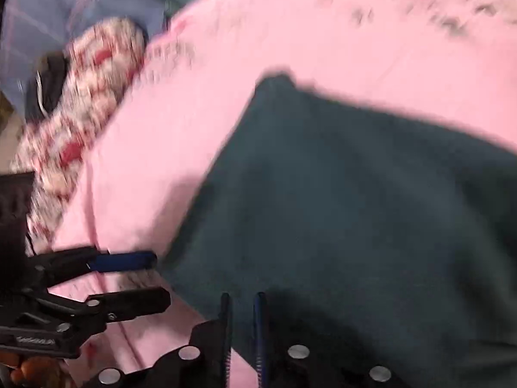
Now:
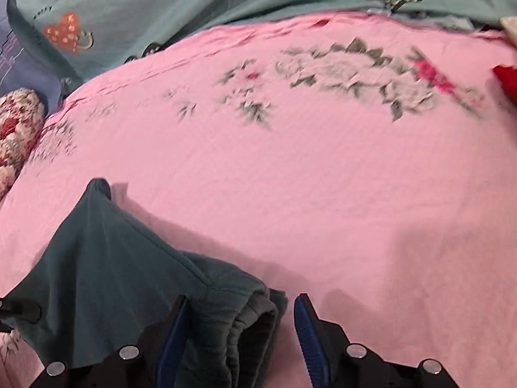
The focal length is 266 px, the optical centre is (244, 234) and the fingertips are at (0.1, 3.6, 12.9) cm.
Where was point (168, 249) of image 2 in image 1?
[451, 141]
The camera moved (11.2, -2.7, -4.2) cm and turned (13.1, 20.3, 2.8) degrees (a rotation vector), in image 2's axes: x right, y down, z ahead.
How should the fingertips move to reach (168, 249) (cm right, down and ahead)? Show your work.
Match in image 1: (451, 141)
Lens distortion: too large to triangulate
Depth ≈ 16.8 cm
Right of the camera ≈ -5.0 cm
Down from the camera ≈ 1.0 cm
From the fingertips = (right, down, depth) - fingertips = (-5.0, 1.0, 16.8) - (0.1, 3.6, 12.9) = (-5.1, -2.6, 3.9) cm
Would the fingertips close on that exact spot? no
